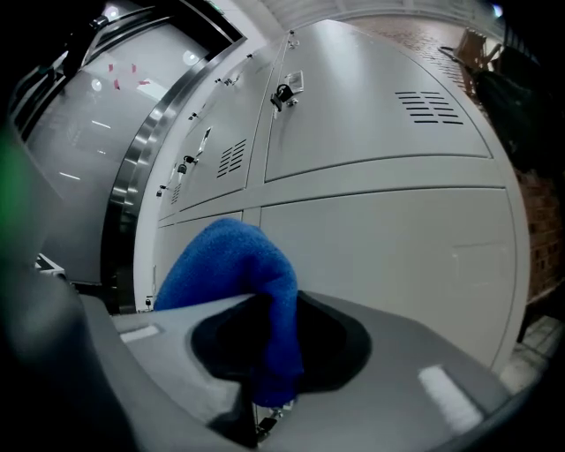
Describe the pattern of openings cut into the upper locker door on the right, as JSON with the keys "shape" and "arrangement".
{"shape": "narrow horizontal slots", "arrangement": "two side-by-side columns"}

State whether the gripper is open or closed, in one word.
Closed

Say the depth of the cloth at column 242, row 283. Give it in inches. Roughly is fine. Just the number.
4

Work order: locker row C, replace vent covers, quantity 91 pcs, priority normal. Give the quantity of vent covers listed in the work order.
91 pcs

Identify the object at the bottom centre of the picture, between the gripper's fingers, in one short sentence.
It is a blue cloth.

